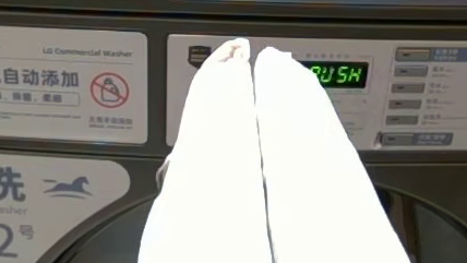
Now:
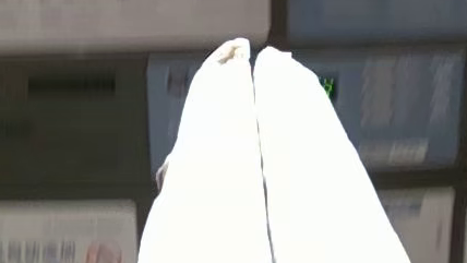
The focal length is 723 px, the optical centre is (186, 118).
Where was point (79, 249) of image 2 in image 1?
[82, 78]
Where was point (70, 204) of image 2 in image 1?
[74, 27]
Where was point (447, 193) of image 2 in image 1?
out of view
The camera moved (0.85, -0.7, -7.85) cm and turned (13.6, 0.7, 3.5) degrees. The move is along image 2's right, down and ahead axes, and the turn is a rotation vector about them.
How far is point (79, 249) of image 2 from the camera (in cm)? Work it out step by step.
Same point in image 1: (82, 78)
Lens distortion: small
Corrected for the turn = (82, 78) rotated by (-13.6, -0.7, -3.5) degrees = (74, 258)
Disparity in y = 258 - 249 = 9 px, too small to triangulate
Depth ~ 67.9 cm
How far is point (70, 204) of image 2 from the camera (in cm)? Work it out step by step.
Same point in image 1: (74, 27)
Lens distortion: small
Corrected for the turn = (74, 27) rotated by (-13.6, -0.7, -3.5) degrees = (65, 207)
Disparity in x = 65 - 70 = -5 px, too small to triangulate
Depth ~ 66.6 cm
